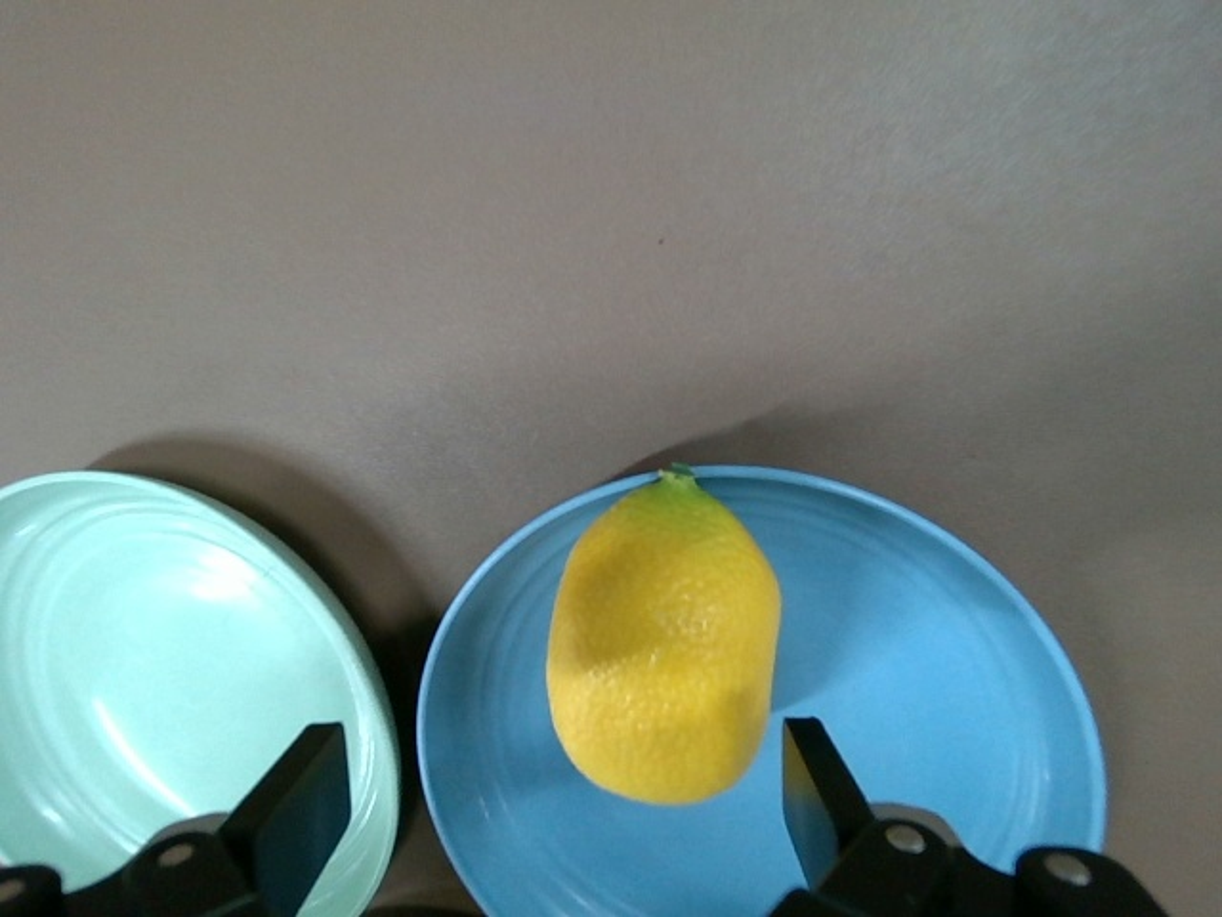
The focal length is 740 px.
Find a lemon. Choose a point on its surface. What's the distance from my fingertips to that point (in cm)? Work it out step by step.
Where the fingertips would meet: pixel (567, 730), depth ≈ 16.4 cm
Lemon: pixel (669, 600), depth ≈ 17.2 cm
Ahead = object depth − fingertip depth = 17.2 − 16.4 = 0.8 cm
Right of the fingertips ≈ 2.3 cm
Down from the fingertips ≈ -2.7 cm
Total distance = √(ahead² + right² + down²) = √(0.8² + 2.3² + (-2.7)²) = 3.6 cm
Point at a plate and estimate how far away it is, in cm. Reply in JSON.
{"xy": [940, 682], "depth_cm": 20.8}
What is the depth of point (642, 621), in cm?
17.1
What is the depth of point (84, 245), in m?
0.247
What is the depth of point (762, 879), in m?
0.237
